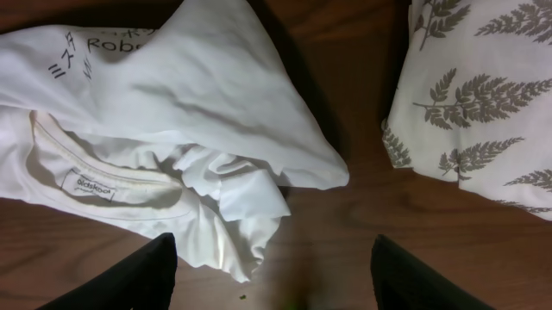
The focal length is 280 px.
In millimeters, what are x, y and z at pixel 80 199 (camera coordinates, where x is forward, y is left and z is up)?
(291, 202, -48)

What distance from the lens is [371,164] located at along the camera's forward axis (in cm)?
31.5

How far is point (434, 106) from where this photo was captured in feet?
0.795

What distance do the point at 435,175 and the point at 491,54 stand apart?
0.420 feet

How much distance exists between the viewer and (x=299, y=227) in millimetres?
335

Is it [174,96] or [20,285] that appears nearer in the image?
[174,96]

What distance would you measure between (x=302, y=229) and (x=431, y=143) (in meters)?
0.169

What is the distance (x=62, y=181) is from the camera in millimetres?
288

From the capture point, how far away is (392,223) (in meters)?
0.344

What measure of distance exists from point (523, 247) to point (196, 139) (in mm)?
445

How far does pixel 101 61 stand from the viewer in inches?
8.94

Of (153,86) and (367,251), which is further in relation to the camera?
(367,251)

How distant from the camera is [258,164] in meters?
0.285

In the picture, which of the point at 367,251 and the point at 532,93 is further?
the point at 367,251

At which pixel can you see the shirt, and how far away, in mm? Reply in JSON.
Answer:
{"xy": [172, 129], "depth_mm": 242}

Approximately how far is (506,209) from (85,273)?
0.524m

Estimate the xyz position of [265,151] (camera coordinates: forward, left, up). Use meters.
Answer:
(0.252, 0.007, 0.001)

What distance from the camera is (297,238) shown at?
0.339 meters
